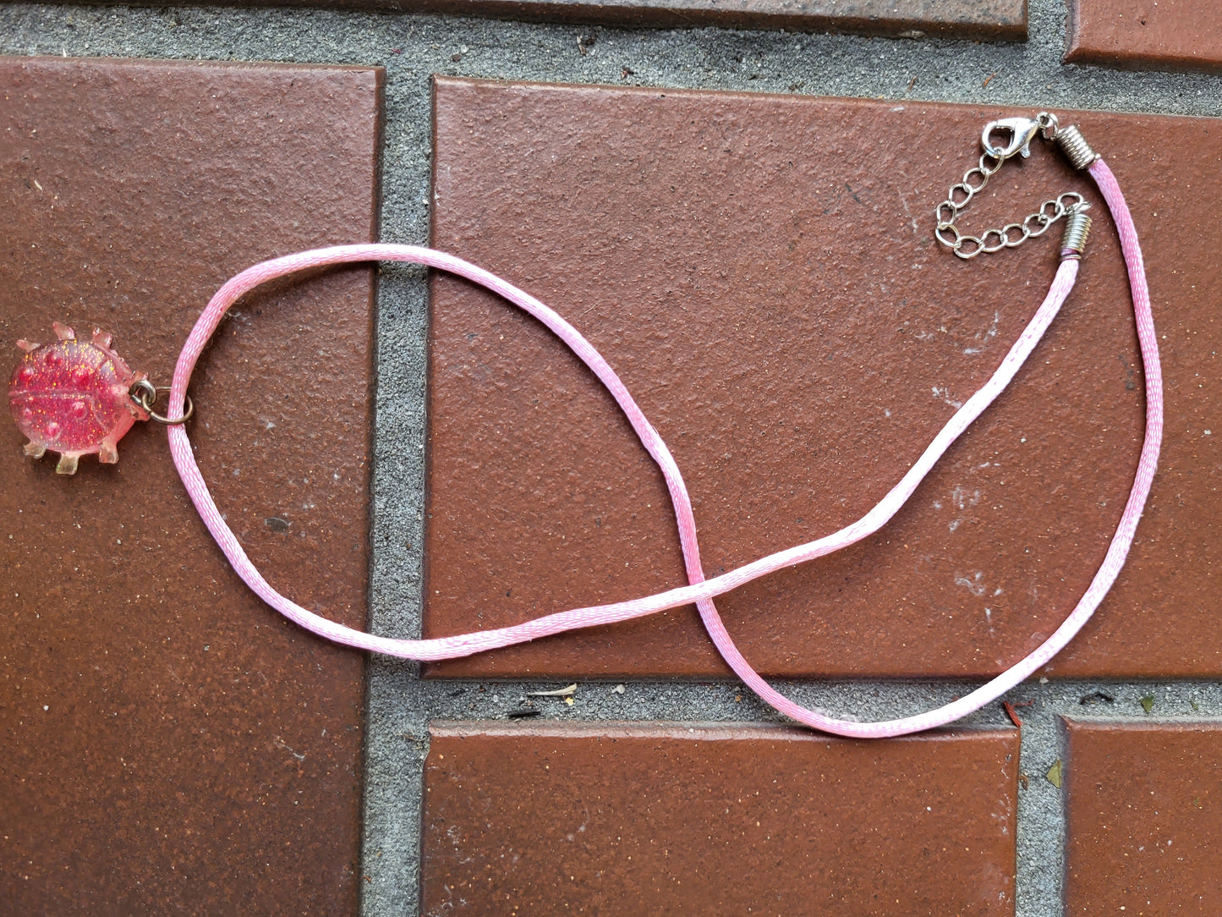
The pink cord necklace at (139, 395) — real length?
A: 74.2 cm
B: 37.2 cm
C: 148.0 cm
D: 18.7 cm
D
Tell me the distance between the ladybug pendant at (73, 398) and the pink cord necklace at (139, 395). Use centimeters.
1.0 cm
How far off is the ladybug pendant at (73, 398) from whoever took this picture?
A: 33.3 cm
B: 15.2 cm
B
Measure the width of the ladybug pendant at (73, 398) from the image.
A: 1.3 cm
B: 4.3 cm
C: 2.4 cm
C
